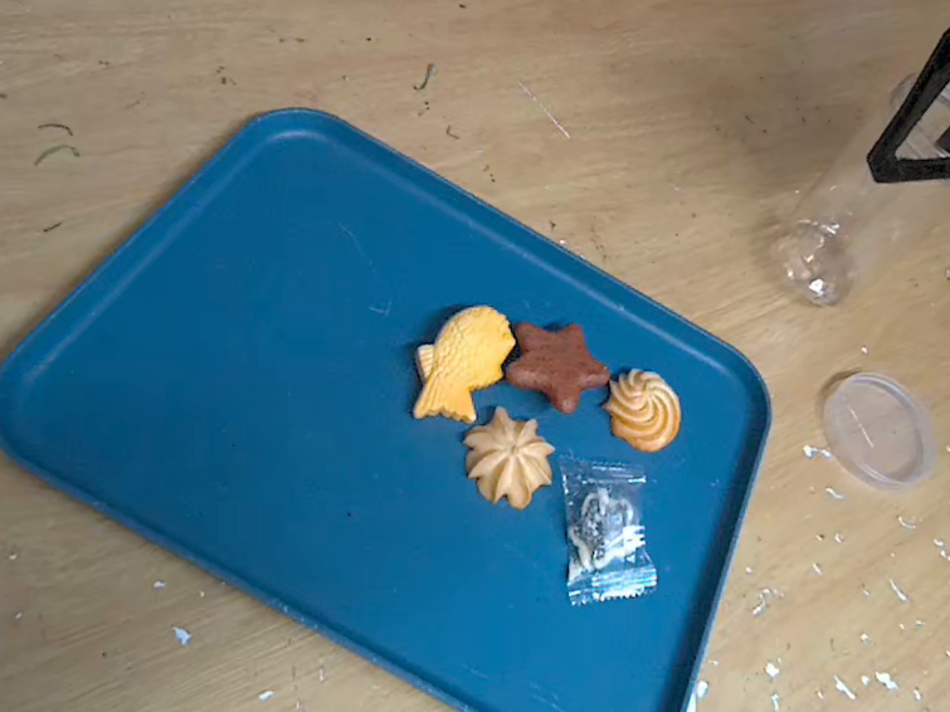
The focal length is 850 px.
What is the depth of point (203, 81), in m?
0.458
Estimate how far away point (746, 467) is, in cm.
43.8
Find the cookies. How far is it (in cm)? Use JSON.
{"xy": [558, 364], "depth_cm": 41.6}
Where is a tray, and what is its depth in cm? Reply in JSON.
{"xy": [249, 360], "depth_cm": 38.3}
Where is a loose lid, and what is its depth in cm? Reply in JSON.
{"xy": [878, 429], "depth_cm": 48.8}
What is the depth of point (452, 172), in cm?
48.3
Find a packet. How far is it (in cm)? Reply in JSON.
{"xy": [608, 530], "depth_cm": 38.3}
